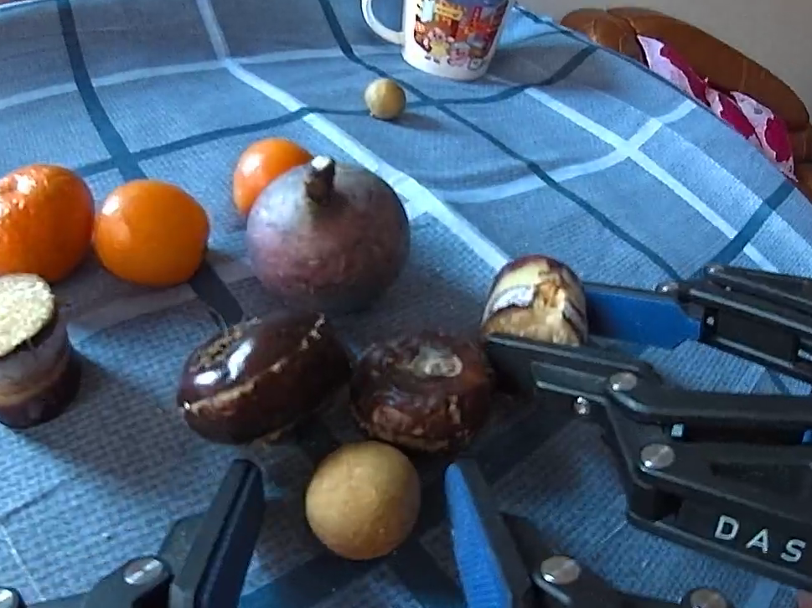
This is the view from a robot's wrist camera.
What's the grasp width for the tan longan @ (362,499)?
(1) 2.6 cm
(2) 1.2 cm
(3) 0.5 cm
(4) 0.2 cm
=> (1) 2.6 cm
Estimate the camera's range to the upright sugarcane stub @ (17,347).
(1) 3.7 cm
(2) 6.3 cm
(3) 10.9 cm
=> (3) 10.9 cm
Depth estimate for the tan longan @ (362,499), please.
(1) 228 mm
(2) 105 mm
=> (2) 105 mm
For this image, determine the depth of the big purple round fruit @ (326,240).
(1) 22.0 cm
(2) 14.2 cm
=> (2) 14.2 cm
